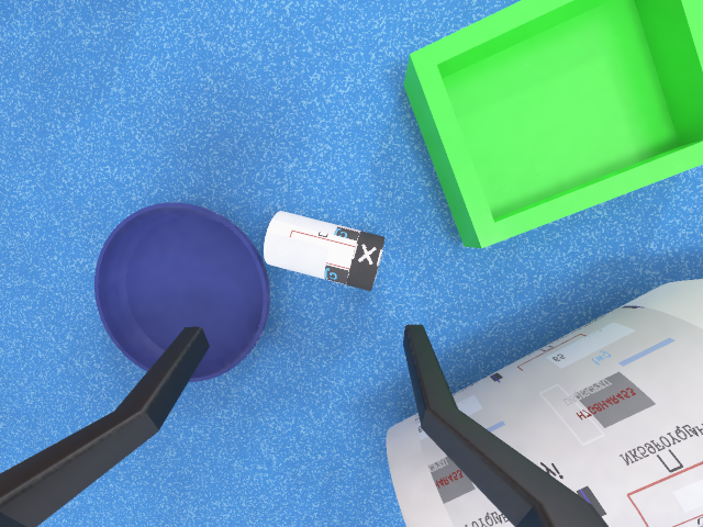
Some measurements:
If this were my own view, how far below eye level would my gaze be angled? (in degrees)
83

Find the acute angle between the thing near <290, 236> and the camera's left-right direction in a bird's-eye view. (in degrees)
14

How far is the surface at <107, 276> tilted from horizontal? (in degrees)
80

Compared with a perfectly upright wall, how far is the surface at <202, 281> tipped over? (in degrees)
90

